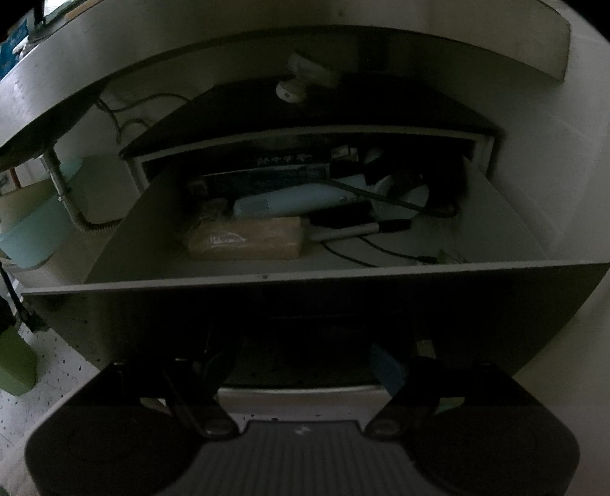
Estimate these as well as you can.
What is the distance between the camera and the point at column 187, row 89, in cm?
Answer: 51.8cm
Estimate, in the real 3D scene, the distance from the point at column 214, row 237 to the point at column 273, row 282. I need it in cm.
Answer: 24.1cm
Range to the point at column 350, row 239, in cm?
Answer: 30.8cm
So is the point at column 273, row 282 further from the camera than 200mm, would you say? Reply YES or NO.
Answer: NO
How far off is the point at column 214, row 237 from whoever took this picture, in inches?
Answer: 11.9in
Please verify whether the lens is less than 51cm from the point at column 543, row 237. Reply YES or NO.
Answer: YES
